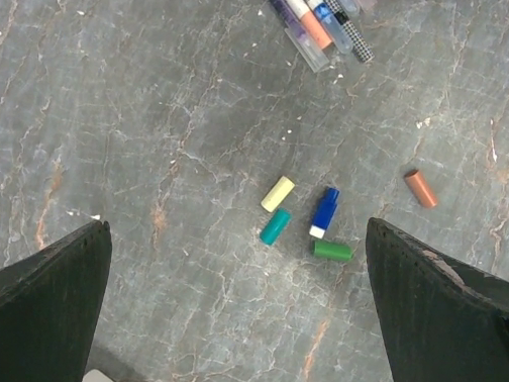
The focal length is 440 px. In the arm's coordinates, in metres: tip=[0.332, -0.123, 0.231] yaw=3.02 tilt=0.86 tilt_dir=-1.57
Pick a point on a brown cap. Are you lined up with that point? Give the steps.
Brown cap: at (415, 181)
Going straight down, the gripper lands at: (276, 187)
Offset right in the picture ≈ 0.110 m
Offset up in the picture ≈ 0.005 m
Picture right, in the arm's axes = (cos(yaw), sin(yaw)) = (cos(3.02), sin(3.02)) = (-0.993, 0.121)
Picture up, in the arm's axes = (-sin(yaw), cos(yaw)) = (-0.121, -0.993)
Move = offset right × picture right + offset up × picture up = 0.110 × (-0.993, 0.121) + 0.005 × (-0.121, -0.993) = (-0.110, 0.008) m
Goal = tip + move = (0.332, -0.123) + (-0.110, 0.008) = (0.222, -0.115) m
Length of the move = √((-0.110)² + 0.008²) = 0.110 m
Lined up (within 0.02 m)? 0.110 ≥ 0.02, so no
